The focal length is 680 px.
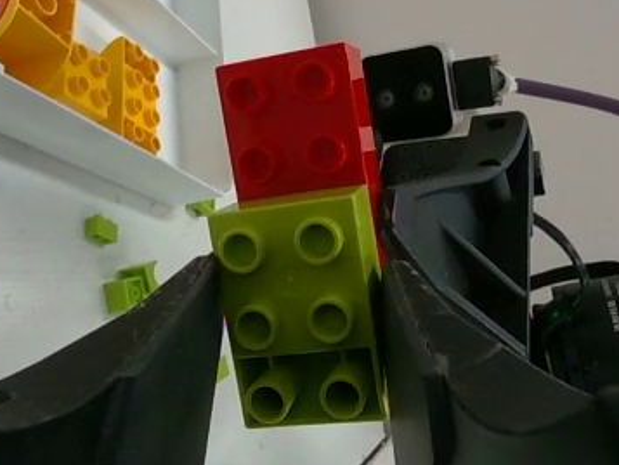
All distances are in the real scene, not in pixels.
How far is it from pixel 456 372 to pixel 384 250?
0.274 feet

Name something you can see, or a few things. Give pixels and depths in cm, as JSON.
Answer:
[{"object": "orange bricks", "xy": [58, 33], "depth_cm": 27.4}, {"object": "green brick", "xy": [300, 309], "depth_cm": 14.1}]

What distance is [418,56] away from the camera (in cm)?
29.7

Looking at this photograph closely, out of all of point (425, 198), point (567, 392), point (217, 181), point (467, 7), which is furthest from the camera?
point (467, 7)

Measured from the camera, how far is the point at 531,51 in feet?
2.459

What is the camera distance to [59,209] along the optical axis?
0.323 m

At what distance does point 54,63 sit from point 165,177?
0.333 ft

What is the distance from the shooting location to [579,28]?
73.0cm

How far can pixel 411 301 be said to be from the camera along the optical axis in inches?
4.54

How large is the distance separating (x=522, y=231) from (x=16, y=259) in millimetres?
207

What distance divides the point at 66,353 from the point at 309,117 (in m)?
0.082

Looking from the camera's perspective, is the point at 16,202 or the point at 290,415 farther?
the point at 16,202

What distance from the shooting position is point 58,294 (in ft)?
1.024

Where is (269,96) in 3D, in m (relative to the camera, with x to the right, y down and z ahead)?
(-0.009, -0.031, 0.156)

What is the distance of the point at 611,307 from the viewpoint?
0.274 meters

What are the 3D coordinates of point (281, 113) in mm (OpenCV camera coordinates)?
(-6, -28, 157)

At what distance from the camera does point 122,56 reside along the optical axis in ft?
1.166

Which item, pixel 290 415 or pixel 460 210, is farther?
pixel 460 210
